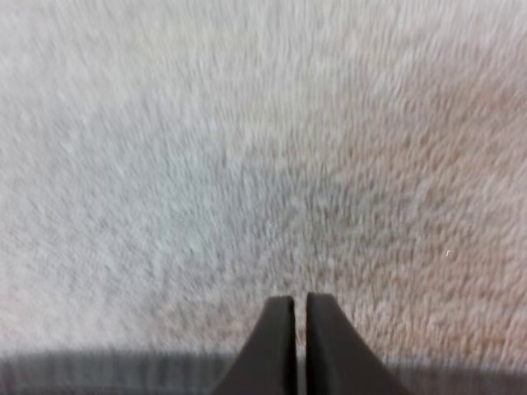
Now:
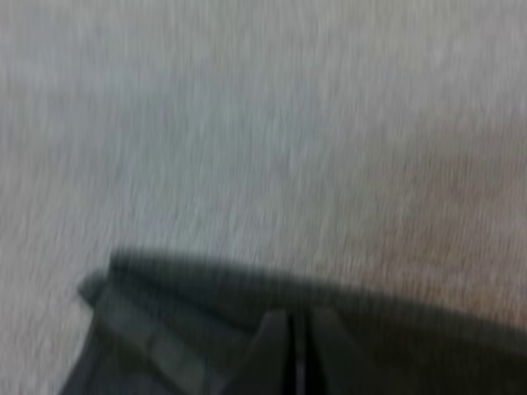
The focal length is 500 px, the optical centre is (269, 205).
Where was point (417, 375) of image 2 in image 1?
out of view
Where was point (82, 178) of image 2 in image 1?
out of view
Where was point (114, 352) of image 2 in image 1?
out of view
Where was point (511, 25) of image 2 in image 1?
out of view
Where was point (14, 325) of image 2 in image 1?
out of view
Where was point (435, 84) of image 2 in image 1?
out of view
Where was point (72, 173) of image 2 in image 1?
out of view
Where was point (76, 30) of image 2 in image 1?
out of view
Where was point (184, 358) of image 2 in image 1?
out of view
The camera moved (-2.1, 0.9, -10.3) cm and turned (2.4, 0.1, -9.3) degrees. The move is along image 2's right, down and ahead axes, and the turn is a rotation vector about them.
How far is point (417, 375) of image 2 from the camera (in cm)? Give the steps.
In image 1: out of view, so can't triangulate
Depth ≈ 24.7 cm
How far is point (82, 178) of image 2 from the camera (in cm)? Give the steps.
In image 1: out of view, so can't triangulate
Depth ≈ 30.4 cm
